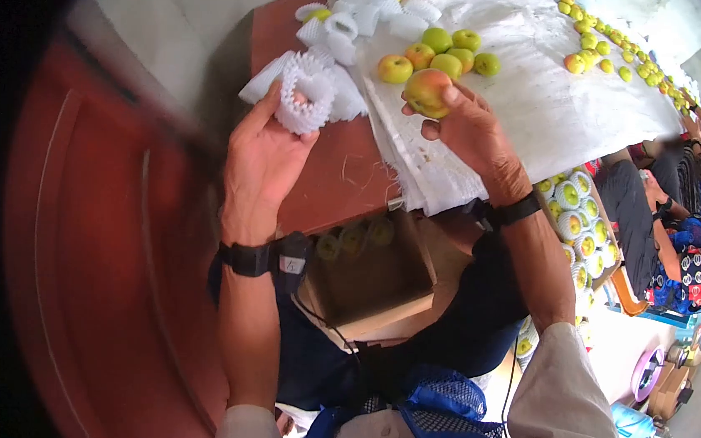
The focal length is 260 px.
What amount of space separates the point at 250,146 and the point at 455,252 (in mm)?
639

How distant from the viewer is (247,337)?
259mm

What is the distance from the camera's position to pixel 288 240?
0.842 feet

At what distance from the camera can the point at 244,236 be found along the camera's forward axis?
0.820ft

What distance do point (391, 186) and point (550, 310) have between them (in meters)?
0.313

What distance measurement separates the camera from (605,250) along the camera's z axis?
1.545 ft

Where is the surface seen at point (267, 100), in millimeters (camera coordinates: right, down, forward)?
(-84, -113, 220)

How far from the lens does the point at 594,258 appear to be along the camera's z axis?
1.564 ft

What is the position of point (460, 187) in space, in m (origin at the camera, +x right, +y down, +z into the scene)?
(0.177, -0.052, 0.384)

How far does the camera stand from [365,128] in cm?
43.6

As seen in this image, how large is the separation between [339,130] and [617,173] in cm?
75.9

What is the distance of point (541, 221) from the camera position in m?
0.267

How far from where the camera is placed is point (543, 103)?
1.399ft

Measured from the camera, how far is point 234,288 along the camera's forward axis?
0.260 m

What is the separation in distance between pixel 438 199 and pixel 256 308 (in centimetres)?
30.3

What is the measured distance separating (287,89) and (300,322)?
0.437 m

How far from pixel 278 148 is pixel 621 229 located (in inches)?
36.98

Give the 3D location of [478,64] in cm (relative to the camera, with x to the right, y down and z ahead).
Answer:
(25.4, -33.3, 41.6)
